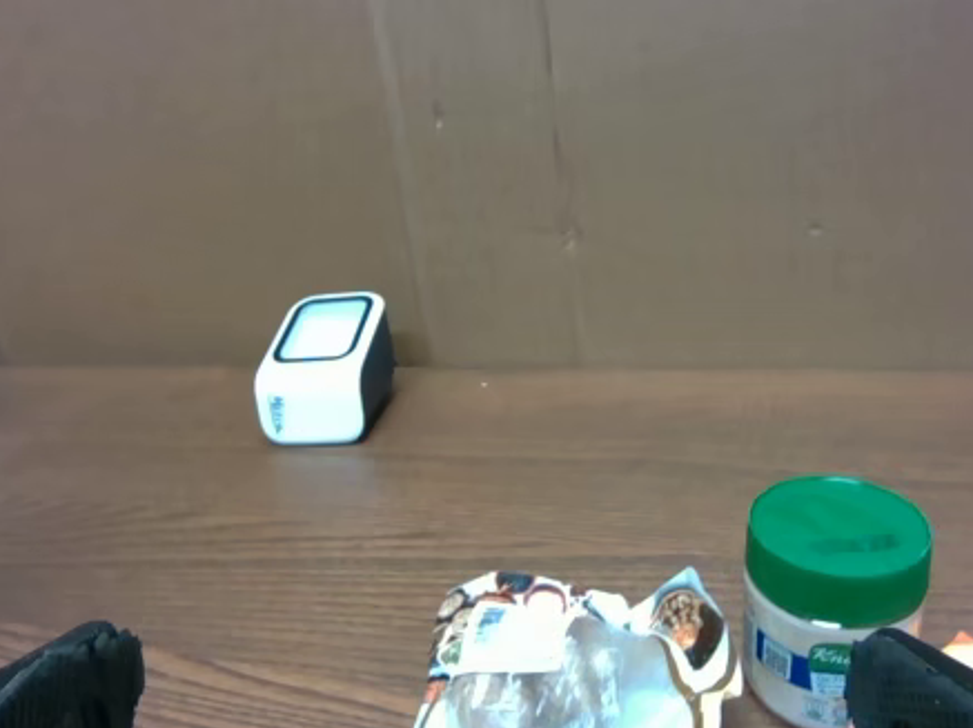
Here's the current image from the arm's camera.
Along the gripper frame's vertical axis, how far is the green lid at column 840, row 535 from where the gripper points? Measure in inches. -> 3.4in down.
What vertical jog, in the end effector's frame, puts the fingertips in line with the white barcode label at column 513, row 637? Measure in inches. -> 5.9in down.
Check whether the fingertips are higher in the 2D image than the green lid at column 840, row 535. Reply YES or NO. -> NO.
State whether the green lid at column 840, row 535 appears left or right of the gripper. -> Right.
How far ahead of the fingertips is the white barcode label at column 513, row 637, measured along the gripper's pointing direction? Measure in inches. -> 6.5in.
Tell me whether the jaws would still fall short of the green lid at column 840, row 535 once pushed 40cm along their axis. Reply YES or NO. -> NO.
